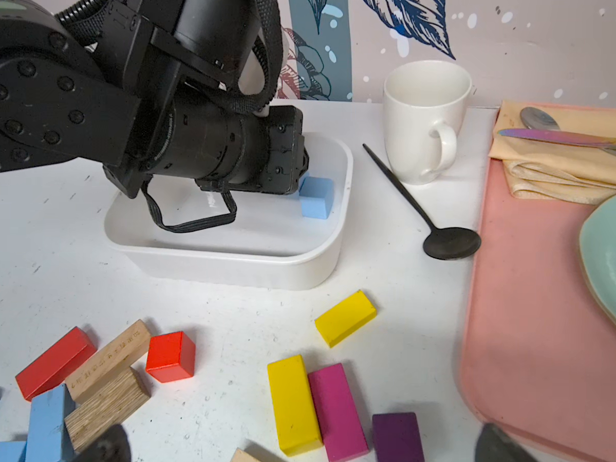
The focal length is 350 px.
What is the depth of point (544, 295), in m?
0.296
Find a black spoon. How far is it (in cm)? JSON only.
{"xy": [454, 242], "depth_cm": 32.3}
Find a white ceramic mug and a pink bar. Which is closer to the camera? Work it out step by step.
White ceramic mug: at (427, 88), depth ≈ 37.0 cm
Pink bar: at (341, 430), depth ≈ 24.5 cm
Comparison: 24.5 < 37.0
Answer: pink bar
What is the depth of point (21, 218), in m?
0.469
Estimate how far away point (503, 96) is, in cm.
47.9
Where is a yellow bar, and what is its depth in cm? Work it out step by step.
Location: (297, 424)
Edges: (274, 410), (312, 401)
Apparent size = √((312 − 274)² + (410 − 401)²) = 39 px
Actual size ≈ 2.8 cm
Distance from the camera = focal length × actual size ÷ apparent size = 350 × 2.8 ÷ 39 = 25.1 cm
